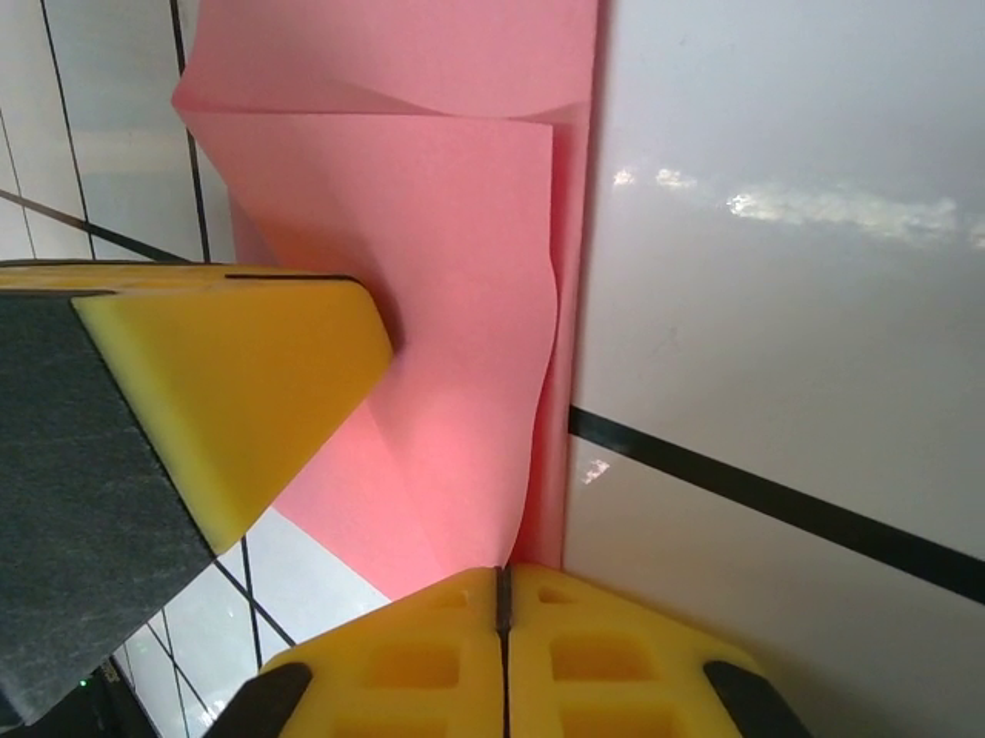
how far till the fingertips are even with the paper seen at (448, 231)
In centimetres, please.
1.8 centimetres
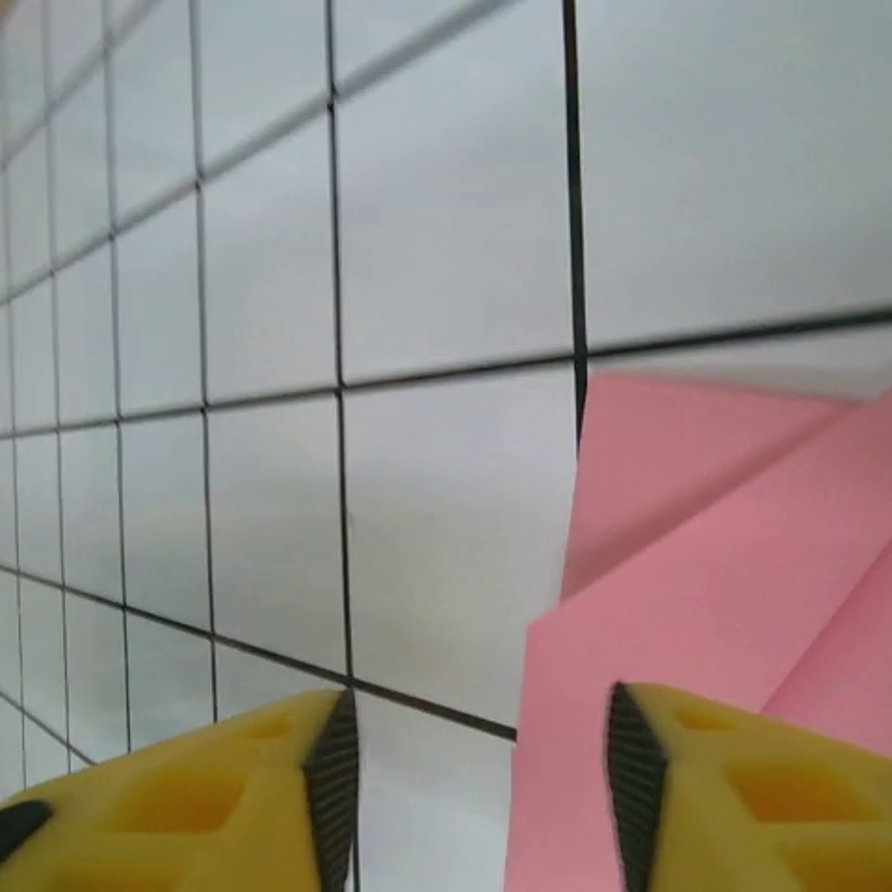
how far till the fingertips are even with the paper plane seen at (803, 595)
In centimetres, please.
5.0 centimetres
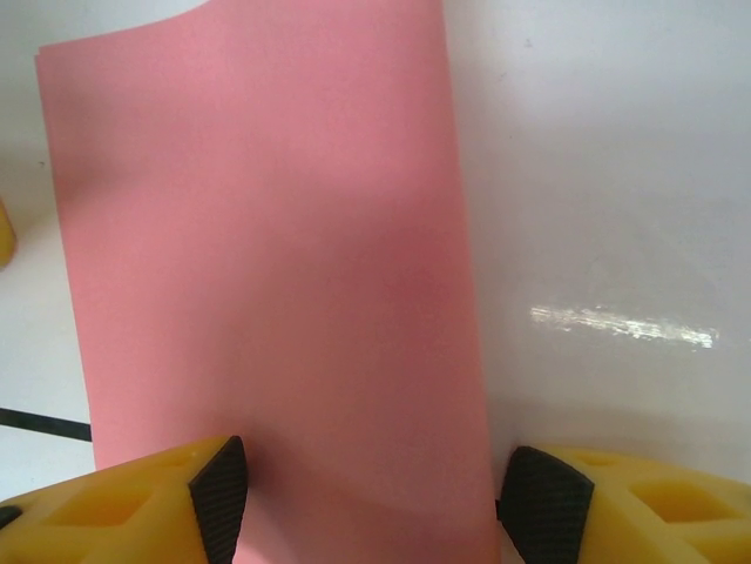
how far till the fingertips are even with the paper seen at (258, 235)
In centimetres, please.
1.4 centimetres
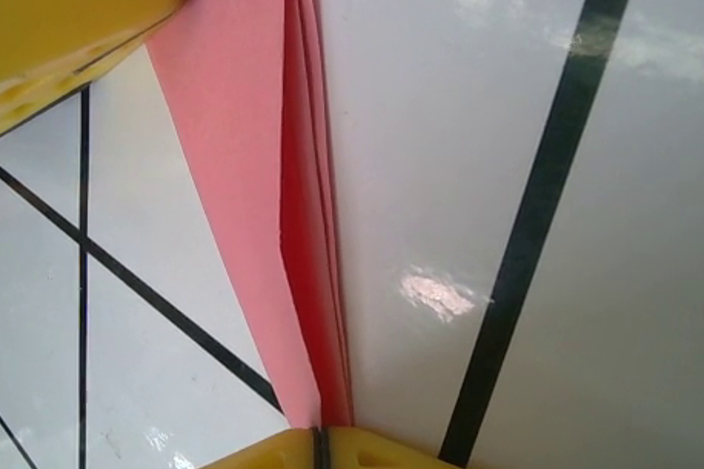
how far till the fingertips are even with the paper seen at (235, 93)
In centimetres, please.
2.6 centimetres
